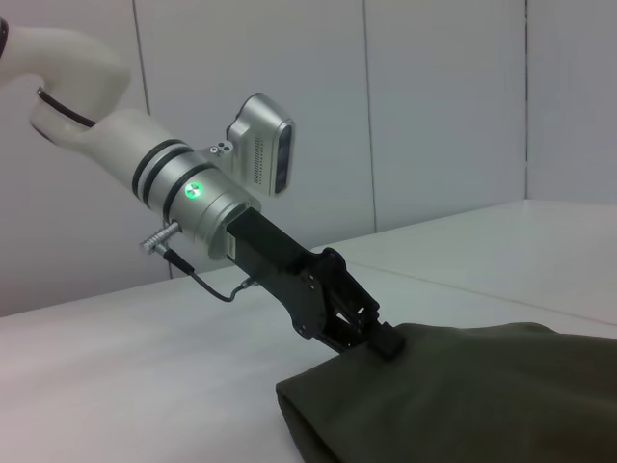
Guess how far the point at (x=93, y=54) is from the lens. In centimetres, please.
Roughly 45.9 centimetres from the viewpoint.
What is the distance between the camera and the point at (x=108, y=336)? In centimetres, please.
I'd estimate 63.3 centimetres.
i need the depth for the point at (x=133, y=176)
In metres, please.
Somewhere near 0.463 metres.
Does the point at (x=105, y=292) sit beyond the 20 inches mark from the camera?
yep
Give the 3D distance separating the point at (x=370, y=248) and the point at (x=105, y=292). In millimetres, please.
About 417 millimetres.
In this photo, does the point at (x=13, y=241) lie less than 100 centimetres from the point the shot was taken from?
yep
